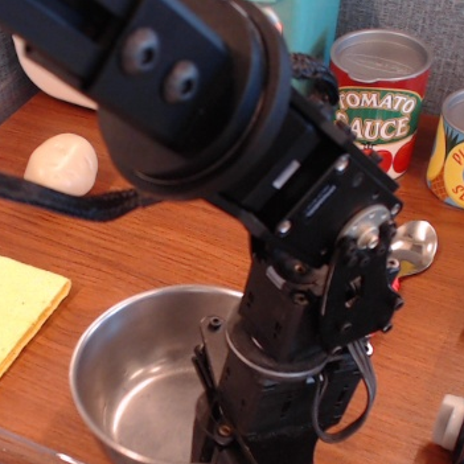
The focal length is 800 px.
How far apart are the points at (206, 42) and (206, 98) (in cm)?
1.2
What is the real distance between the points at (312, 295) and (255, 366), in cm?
3.7
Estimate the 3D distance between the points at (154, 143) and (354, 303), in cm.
10.7
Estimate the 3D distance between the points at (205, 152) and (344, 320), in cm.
10.7
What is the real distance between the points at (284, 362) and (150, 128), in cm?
13.3
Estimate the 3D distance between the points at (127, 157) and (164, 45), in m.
0.032
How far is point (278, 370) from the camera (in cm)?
27.7
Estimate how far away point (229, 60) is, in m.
0.168
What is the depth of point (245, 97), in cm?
16.7
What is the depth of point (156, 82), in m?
0.158
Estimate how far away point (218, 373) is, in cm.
33.0
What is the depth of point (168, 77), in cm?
16.0
